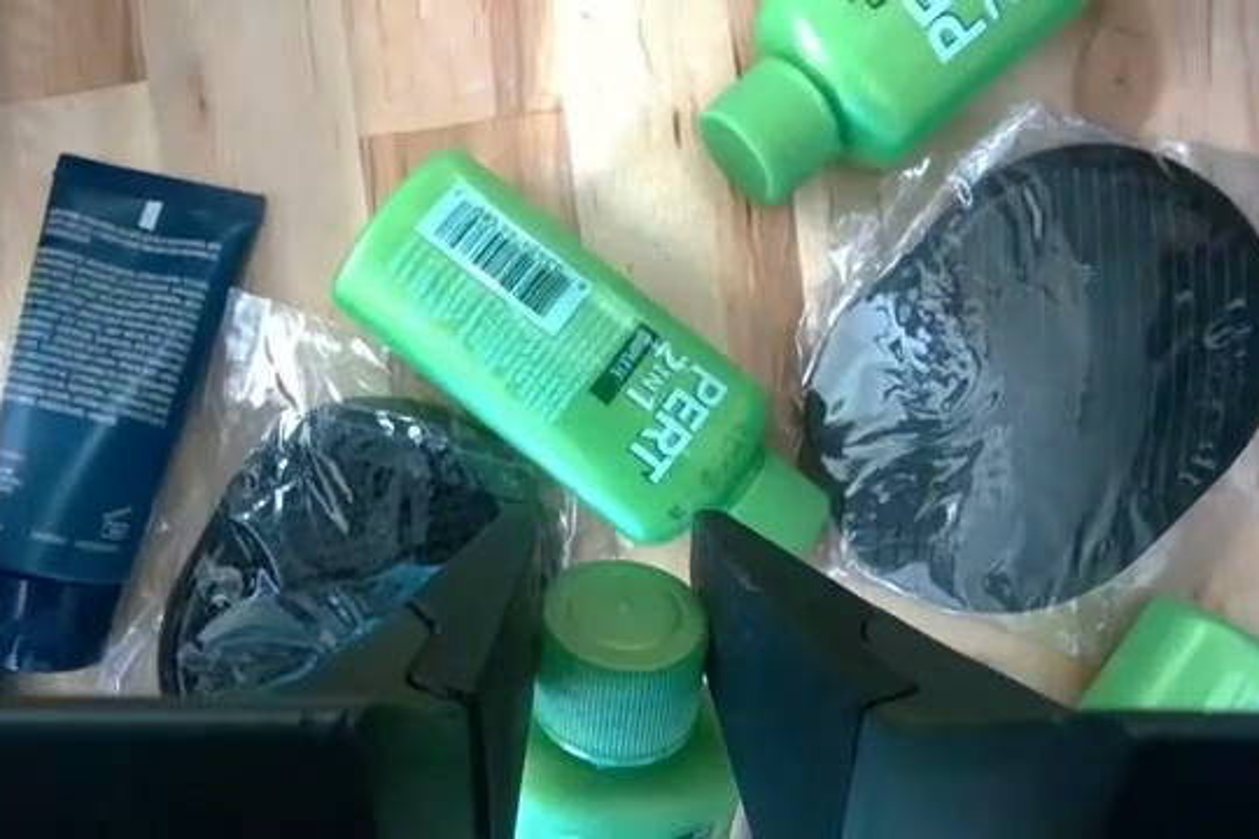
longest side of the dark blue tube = 0.103 m
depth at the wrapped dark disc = 0.142 m
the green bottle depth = 0.086 m
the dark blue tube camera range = 0.147 m
